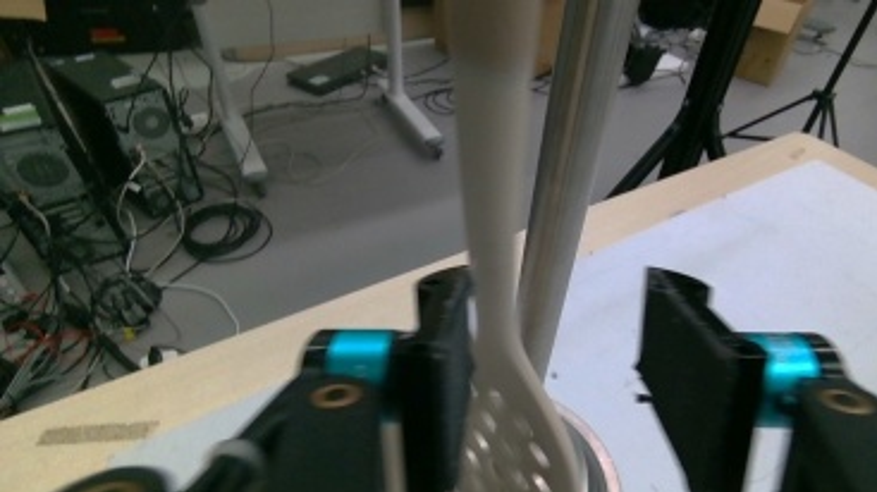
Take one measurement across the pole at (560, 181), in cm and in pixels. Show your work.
Actual size ≈ 1.7 cm
Edge pixels: (537, 176), (590, 189)
Size in pixels = √((590 − 537)² + (189 − 176)²) = 55 px
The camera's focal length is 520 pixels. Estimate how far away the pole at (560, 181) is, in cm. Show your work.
Depth = focal length × actual size ÷ size in pixels = 520 × 1.7 ÷ 55 = 16.1 cm
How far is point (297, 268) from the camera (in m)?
1.347
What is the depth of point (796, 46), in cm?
315.1
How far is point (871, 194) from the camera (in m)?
0.622
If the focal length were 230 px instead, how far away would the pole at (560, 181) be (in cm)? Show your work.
Depth = focal length × actual size ÷ size in pixels = 230 × 1.7 ÷ 55 = 7.1 cm
